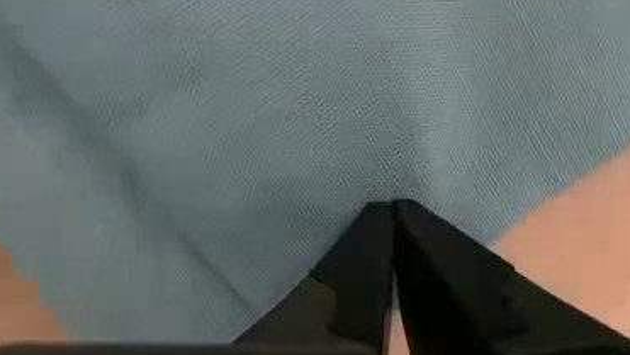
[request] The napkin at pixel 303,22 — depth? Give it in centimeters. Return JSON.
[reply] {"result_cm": 9.8}
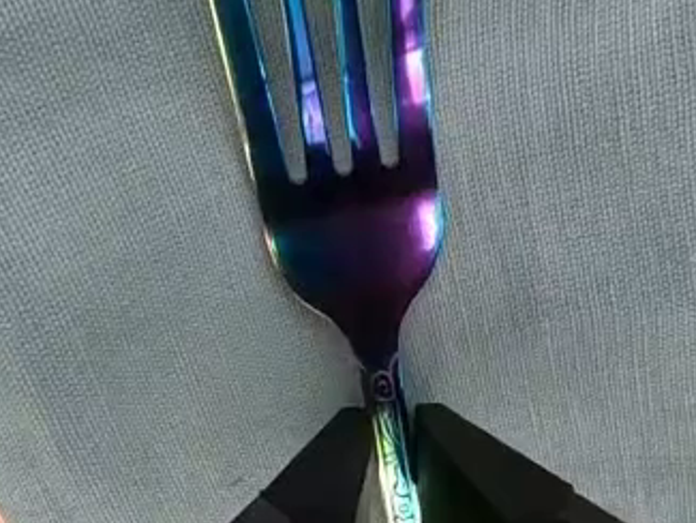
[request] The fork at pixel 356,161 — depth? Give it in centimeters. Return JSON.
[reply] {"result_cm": 9.4}
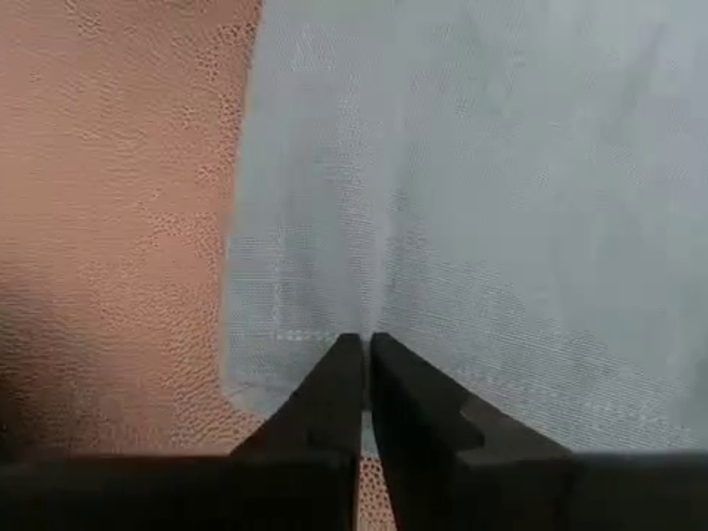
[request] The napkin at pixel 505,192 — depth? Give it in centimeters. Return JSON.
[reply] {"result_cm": 11.8}
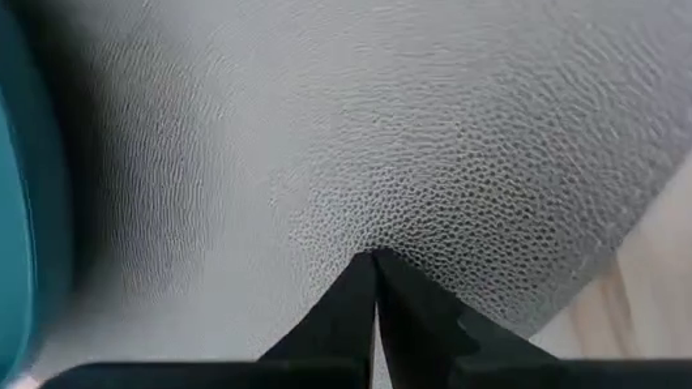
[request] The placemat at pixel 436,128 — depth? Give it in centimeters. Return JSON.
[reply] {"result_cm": 8.9}
